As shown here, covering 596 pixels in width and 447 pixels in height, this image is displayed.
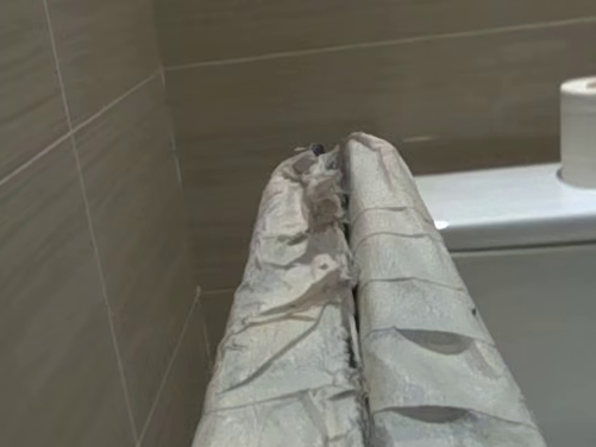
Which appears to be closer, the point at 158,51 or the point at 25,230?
the point at 25,230

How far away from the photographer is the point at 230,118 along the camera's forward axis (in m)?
1.001

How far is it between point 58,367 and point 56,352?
0.50 inches

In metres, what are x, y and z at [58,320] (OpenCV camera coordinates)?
(-0.185, 0.075, 0.585)

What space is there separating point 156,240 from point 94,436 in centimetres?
28.7

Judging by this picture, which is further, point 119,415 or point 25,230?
point 119,415

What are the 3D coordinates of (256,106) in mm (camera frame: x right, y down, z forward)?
(-55, -152, 993)

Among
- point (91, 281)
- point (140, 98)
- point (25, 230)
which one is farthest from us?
point (140, 98)

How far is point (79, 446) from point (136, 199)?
0.292m

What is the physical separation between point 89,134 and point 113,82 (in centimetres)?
10.7

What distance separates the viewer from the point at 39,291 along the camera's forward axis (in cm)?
55.5

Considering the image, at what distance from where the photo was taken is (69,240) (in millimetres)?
620

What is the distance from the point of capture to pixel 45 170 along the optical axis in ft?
1.931

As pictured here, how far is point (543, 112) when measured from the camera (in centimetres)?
97.1

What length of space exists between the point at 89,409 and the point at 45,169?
0.670ft

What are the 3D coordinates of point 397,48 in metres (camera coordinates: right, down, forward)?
(0.124, -0.219, 0.962)

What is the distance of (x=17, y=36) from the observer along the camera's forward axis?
1.820ft

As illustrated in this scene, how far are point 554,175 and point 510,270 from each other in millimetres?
167

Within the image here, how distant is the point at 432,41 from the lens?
0.956 m

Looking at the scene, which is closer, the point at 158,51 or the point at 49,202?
the point at 49,202

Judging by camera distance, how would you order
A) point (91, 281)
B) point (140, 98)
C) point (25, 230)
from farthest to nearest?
point (140, 98), point (91, 281), point (25, 230)

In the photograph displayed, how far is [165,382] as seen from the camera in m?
0.867

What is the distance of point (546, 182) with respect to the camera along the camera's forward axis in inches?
32.34
